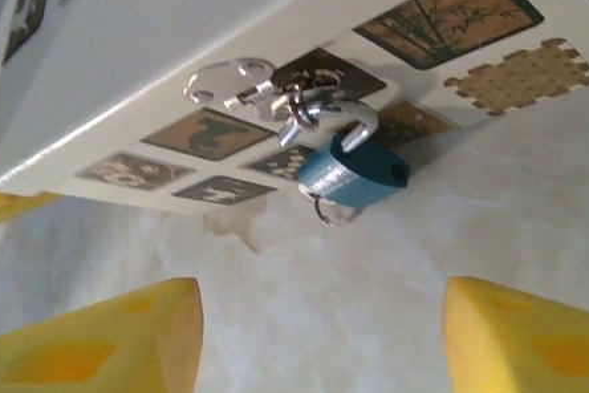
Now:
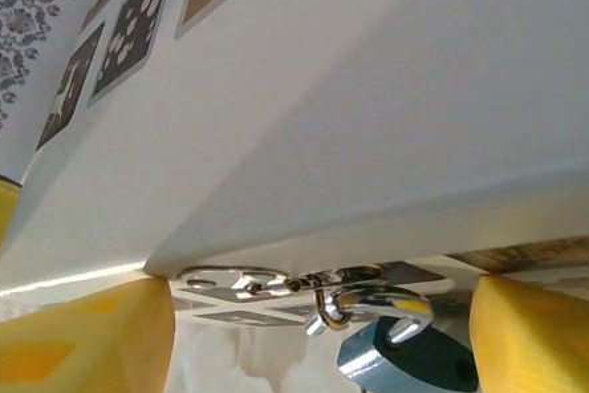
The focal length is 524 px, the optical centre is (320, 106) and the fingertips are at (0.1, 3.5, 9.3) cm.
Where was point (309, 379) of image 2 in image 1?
[272, 221]
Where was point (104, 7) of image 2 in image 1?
out of view
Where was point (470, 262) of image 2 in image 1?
[404, 57]
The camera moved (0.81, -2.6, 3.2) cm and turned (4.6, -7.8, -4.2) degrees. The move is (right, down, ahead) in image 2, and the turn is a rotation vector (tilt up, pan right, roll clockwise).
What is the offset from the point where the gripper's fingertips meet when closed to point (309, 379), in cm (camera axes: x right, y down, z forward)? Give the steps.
In image 1: (272, 221)
Lens distortion: small
Corrected for the turn = (272, 221) rotated by (-4.6, 7.8, 4.2) degrees = (333, 264)
Shift in y = 264 - 379 = -115 px
Pixels from centre = 264 - 106 = 158 px
Depth = (focal length * move down - pixels from centre * move ahead) / shift = (524 * (-2.6) - 158 * 3.2) / (-115) = (-1362.4 - 505.6) / (-115) = -1868 / (-115) = 16.2 cm
Right of the camera = (x - centre x) * depth / focal length = (309 - 320) * 16.2 / 524 = -0.3 cm
Down from the camera = (y - centre y) * depth / focal length = (379 - 106) * 16.2 / 524 = 8.4 cm
Offset = (right, down, depth) - fingertips = (-0.3, 8.4, 16.2) - (0.1, 3.5, 9.3) = (-0.4, 4.9, 6.9) cm
Between the fingers? no
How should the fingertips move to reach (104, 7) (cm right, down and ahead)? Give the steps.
In image 1: out of view, so can't triangulate
Depth ≈ 19.2 cm
Right of the camera = (x - centre x) * depth / focal length = (104 - 320) * 19.2 / 524 = -7.9 cm
Down from the camera = (y - centre y) * depth / focal length = (7 - 106) * 19.2 / 524 = -3.6 cm
Offset = (right, down, depth) - fingertips = (-7.9, -3.6, 19.2) - (0.1, 3.5, 9.3) = (-8.0, -7.1, 9.9) cm
Between the fingers? no
